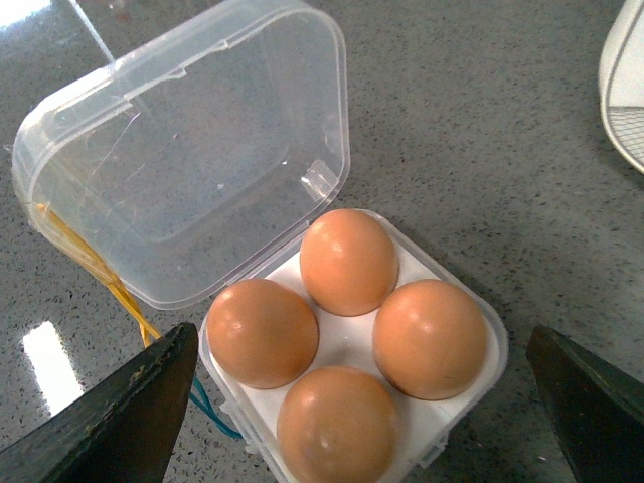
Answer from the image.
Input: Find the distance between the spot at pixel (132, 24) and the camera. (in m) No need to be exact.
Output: 0.42 m
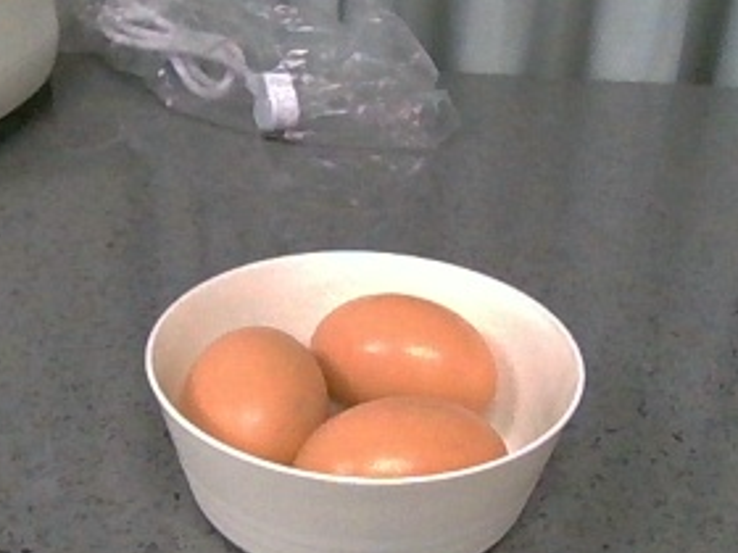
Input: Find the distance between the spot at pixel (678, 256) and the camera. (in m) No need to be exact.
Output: 0.46 m
